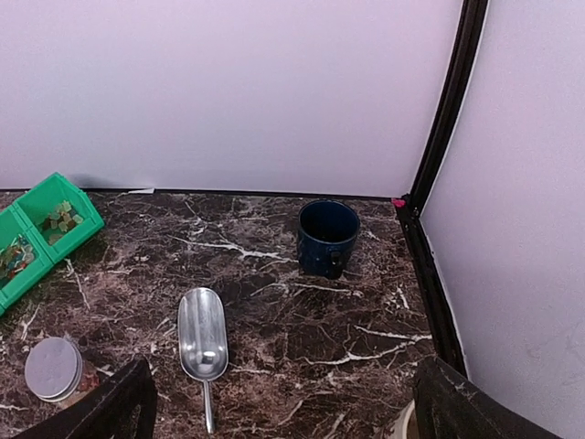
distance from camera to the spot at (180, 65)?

roughly 0.466 meters

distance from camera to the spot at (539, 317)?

roughly 0.269 meters

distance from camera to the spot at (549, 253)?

roughly 0.266 meters

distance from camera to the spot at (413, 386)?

roughly 0.346 meters

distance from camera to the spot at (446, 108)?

roughly 0.480 meters

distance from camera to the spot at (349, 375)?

roughly 0.363 meters

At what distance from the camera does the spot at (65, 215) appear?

roughly 0.540 meters

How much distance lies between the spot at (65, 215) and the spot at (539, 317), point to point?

roughly 0.808 meters

